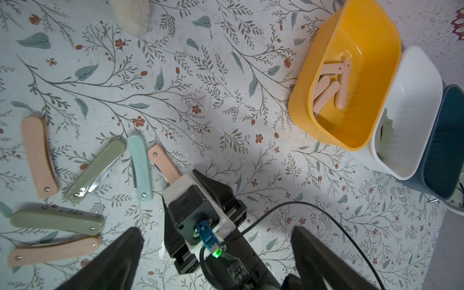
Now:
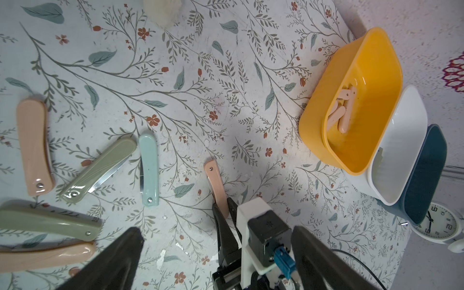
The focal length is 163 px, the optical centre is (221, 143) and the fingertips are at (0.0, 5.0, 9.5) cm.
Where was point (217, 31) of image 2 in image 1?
[190, 29]
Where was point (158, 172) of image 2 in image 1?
[149, 169]
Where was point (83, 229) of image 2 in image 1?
[88, 225]
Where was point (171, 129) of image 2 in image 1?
[157, 128]
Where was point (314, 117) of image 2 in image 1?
[299, 96]
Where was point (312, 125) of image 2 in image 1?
[298, 104]
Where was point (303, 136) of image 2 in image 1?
[294, 118]
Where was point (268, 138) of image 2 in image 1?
[257, 125]
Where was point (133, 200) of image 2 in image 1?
[129, 196]
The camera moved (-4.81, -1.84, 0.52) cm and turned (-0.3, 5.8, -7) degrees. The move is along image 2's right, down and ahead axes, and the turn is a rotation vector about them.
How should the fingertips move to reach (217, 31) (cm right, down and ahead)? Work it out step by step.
In image 1: (190, 29)
Lens distortion: small
Without the rotation = (190, 29) rotated by (0.3, -5.8, 7) degrees = (187, 21)
Parallax in x = 187 - 217 = -30 px
Pixels from centre = 187 - 221 = -34 px
Depth = (focal length * move right - pixels from centre * move ahead) / parallax = (163 * (-4.81) - (-34) * 0.52) / (-30) = (-784.03 - (-17.68)) / (-30) = -766.35 / (-30) = 25.5 cm
Right of the camera ~ -0.4 cm
Down from the camera ~ -16.6 cm
From the fingertips = (right, down, depth) - fingertips = (-0.4, -16.6, 25.5) - (0.0, 5.0, 9.5) = (-0.4, -21.6, 16.0) cm
If I closed now, would that point be between the fingertips? no
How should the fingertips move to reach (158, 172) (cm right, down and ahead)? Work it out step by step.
In image 1: (149, 169)
Lens distortion: small
Without the rotation = (149, 169) rotated by (0.3, -5.8, 7) degrees = (126, 159)
Parallax in x = 126 - 158 = -32 px
Pixels from centre = 126 - 221 = -95 px
Depth = (focal length * move right - pixels from centre * move ahead) / parallax = (163 * (-4.81) - (-95) * 0.52) / (-32) = (-784.03 - (-49.4)) / (-32) = -734.63 / (-32) = 23.0 cm
Right of the camera ~ -8.8 cm
Down from the camera ~ 3.8 cm
From the fingertips = (right, down, depth) - fingertips = (-8.8, 3.8, 23.0) - (0.0, 5.0, 9.5) = (-8.8, -1.2, 13.5) cm
If I closed now, would that point be between the fingertips? no
